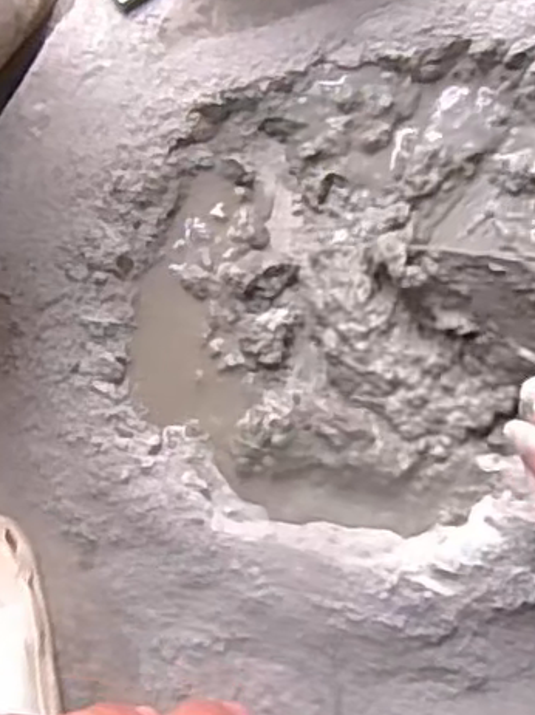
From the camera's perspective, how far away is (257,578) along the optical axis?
25.25 inches

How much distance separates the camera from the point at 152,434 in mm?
670

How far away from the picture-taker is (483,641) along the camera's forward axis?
657 millimetres

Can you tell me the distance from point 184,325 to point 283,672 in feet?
0.817

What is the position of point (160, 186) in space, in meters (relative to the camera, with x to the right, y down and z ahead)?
(-0.078, -0.124, 0.678)

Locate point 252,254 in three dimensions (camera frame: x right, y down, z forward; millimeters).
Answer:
(-11, -76, 686)

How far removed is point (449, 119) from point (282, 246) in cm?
15.6

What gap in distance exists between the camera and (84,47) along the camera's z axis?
0.729 metres

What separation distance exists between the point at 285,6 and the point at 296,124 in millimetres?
103

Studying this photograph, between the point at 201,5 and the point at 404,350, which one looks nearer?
the point at 404,350

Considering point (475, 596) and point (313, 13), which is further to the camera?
point (313, 13)

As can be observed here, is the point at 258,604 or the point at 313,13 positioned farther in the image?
the point at 313,13

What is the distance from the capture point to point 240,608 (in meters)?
0.651

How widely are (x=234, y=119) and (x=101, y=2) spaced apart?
0.154 m

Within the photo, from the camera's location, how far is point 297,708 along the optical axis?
25.85 inches

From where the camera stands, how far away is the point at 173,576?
664mm

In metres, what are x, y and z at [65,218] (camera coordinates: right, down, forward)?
(-0.151, -0.104, 0.696)

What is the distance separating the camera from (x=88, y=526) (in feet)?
2.225

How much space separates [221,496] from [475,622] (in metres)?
0.191

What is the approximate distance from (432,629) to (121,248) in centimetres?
33.4

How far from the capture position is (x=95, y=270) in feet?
2.196
